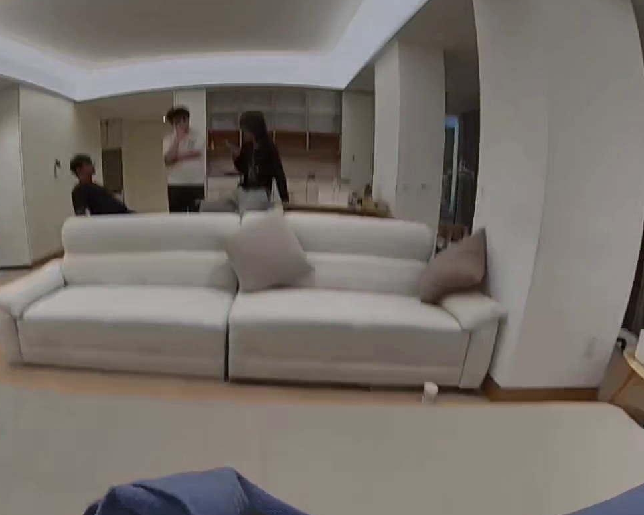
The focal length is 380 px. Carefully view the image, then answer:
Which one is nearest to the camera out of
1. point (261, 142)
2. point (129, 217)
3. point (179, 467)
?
point (179, 467)

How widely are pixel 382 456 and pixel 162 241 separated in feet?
6.067

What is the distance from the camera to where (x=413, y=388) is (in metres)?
1.777

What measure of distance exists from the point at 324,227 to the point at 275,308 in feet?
2.214

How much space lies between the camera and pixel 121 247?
2.061m

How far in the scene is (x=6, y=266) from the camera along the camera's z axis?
11.844 ft

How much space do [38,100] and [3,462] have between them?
5.060m

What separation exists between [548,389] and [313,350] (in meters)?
1.309

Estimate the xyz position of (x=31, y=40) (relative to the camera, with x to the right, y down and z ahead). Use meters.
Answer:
(-2.694, -2.508, 2.759)

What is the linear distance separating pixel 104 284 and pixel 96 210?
1.413 meters

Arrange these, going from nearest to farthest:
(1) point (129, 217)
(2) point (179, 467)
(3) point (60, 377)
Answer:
(2) point (179, 467) → (3) point (60, 377) → (1) point (129, 217)

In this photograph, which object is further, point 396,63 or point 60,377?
point 396,63

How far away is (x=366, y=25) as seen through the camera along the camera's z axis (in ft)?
11.271

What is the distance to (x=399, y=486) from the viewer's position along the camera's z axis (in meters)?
0.558

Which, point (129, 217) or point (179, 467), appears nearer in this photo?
point (179, 467)

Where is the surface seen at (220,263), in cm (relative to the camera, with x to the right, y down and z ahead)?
(-56.7, 2.4, 207.5)

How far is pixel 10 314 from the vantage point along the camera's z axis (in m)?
1.459

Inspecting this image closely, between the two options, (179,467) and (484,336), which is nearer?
(179,467)

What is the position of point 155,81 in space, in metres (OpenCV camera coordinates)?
(-2.153, -2.627, 4.727)

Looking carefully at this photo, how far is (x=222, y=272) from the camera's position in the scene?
6.757ft

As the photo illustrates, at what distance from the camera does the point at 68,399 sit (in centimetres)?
67.3

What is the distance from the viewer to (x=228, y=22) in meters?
3.452

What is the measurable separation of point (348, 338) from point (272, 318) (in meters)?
0.353
